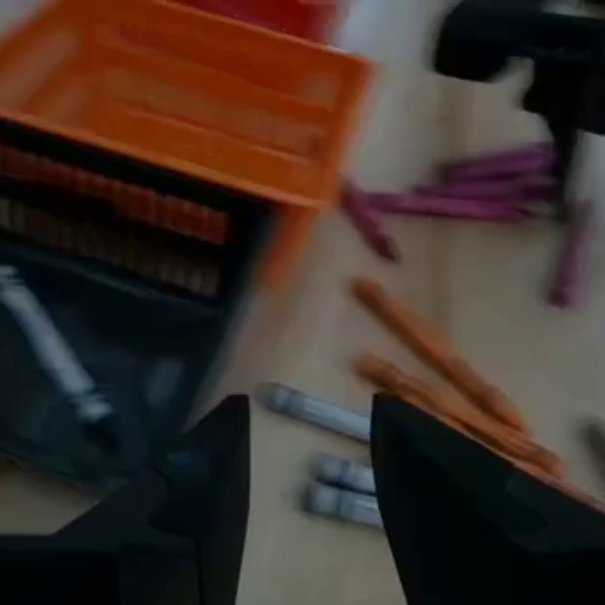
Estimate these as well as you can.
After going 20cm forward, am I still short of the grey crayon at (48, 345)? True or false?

False.

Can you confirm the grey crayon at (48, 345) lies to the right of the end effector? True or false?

False.

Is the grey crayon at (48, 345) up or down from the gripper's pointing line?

Down.

